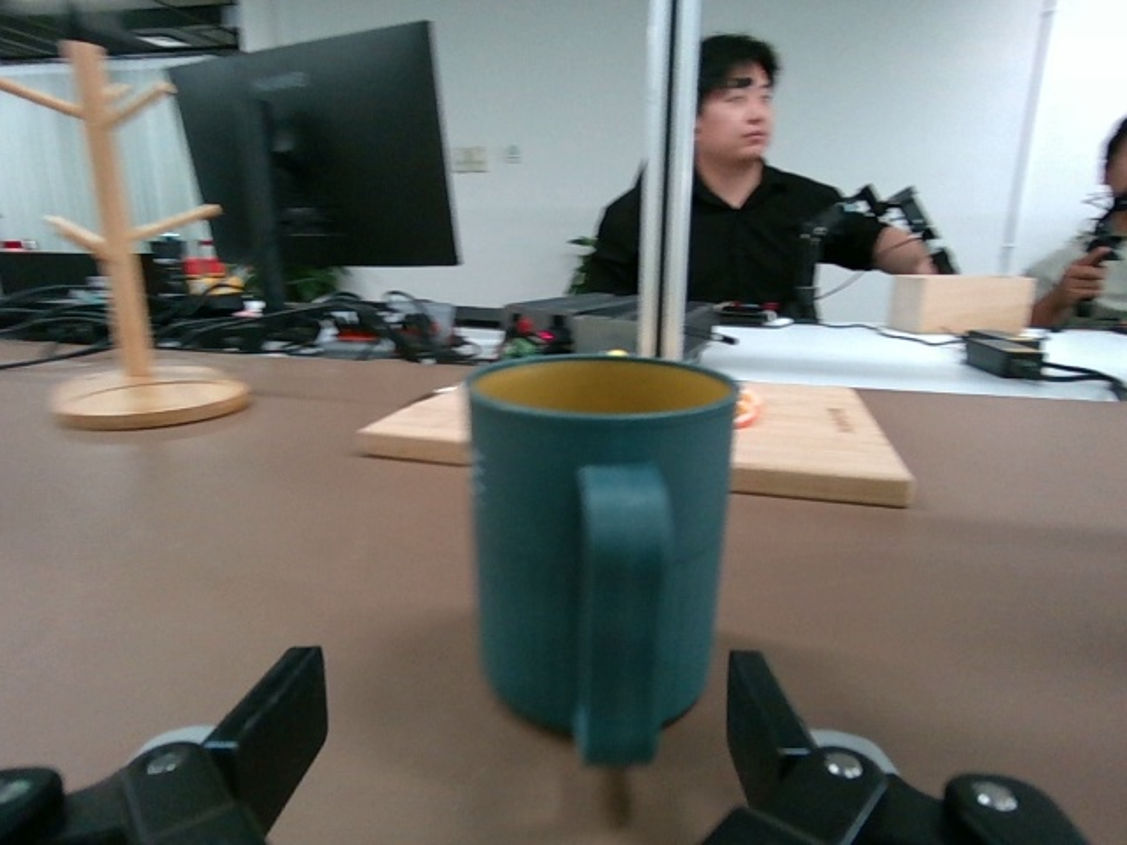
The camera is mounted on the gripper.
Set the gripper width for the cup: how wide is it? Tell me briefly. Answer: 7.0 centimeters wide.
What is the distance between the camera and the cup? Tell me briefly. Answer: Depth: 16.5 centimeters.
